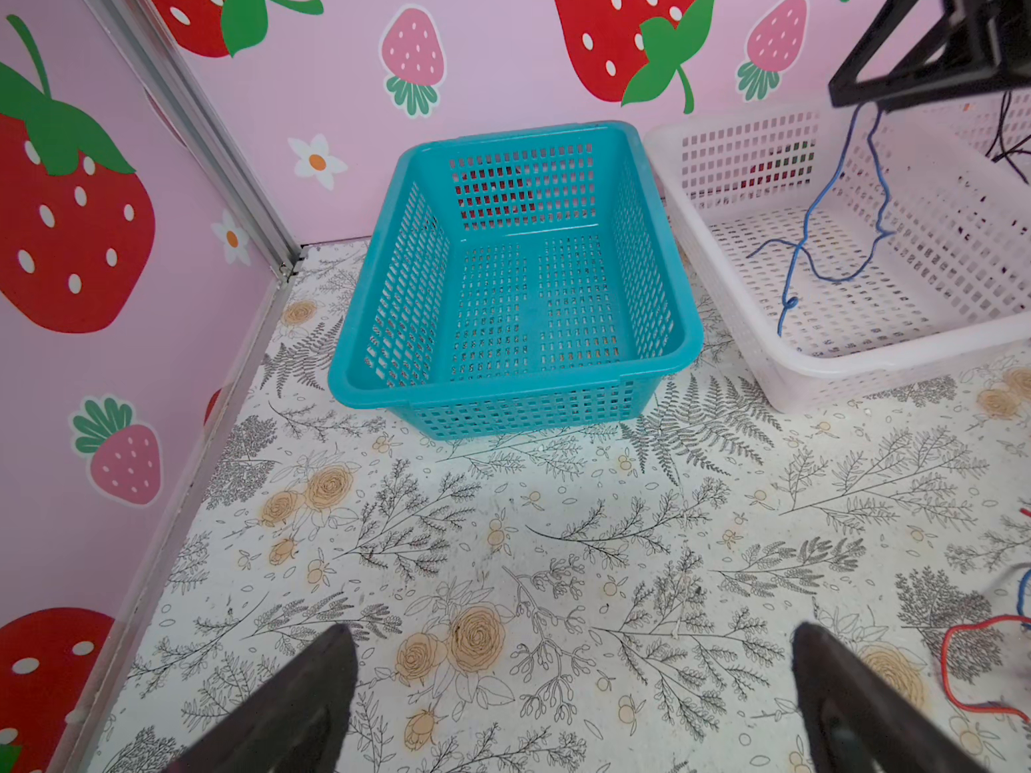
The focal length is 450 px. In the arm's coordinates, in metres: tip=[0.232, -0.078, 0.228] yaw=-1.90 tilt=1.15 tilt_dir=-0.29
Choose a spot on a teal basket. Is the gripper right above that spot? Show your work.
Teal basket: pixel (523, 316)
Where the gripper would land: (604, 735)
Error right in the image ≈ -0.071 m
Error up in the image ≈ 0.341 m
Image right, in the arm's axes = (cos(yaw), sin(yaw)) = (cos(-1.90), sin(-1.90)) = (-0.323, -0.946)
Image up, in the arm's axes = (-sin(yaw), cos(yaw)) = (0.946, -0.323)
Move = error right × image right + error up × image up = -0.071 × (-0.323, -0.946) + 0.341 × (0.946, -0.323) = (0.346, -0.043) m
New position = tip + move = (0.232, -0.078) + (0.346, -0.043) = (0.578, -0.121) m
Distance to move = √(0.346² + (-0.043)²) = 0.349 m
Lined up (within 0.02 m)? 0.349 ≥ 0.02, so no
